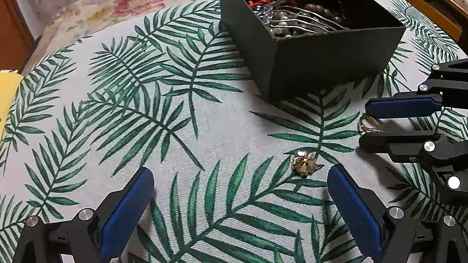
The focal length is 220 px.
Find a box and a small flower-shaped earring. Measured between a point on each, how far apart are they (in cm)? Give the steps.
Box: pixel (330, 63), depth ~ 14.0 cm
Small flower-shaped earring: pixel (303, 163), depth ~ 12.6 cm
Difference in the image plane ~ 6.8 cm
Depth difference = 14.0 - 12.6 = 1.4 cm
Total distance = sqrt(difference in the image plane**2 + depth difference**2) = sqrt(6.8**2 + 1.4**2) = 6.9 cm
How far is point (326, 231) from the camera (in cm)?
10.2
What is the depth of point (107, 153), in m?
0.130
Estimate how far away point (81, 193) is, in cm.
11.0
